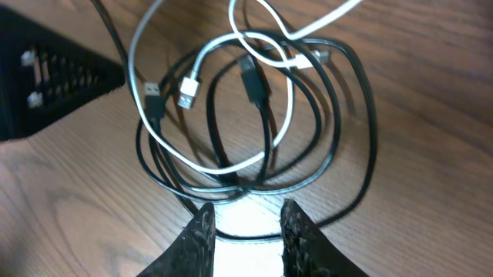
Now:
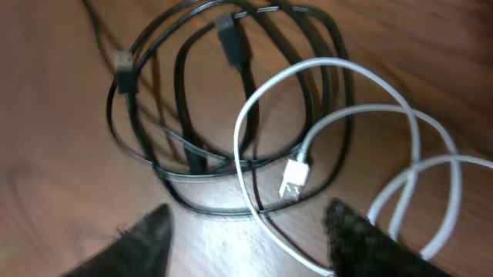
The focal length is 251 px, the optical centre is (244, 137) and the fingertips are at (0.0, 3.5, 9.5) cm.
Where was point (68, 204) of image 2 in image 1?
[104, 227]
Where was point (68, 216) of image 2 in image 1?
[104, 239]
